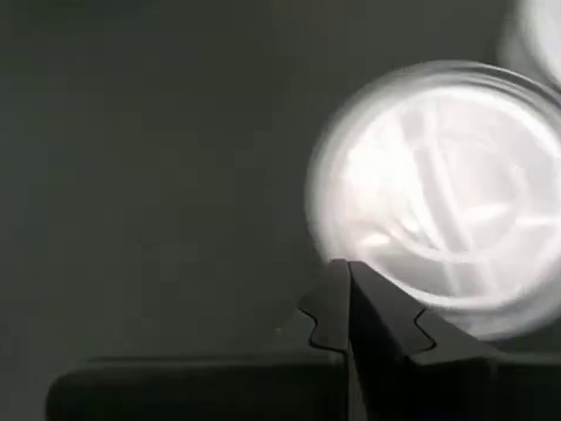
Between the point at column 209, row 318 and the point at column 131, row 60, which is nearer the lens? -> the point at column 209, row 318
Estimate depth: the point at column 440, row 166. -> 12.1 centimeters
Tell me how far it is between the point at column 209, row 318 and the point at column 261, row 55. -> 12.1 centimeters
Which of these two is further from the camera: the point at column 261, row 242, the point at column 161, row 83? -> the point at column 161, row 83
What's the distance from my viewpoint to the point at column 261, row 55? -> 18.0 centimeters
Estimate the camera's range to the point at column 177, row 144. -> 18.2 centimeters
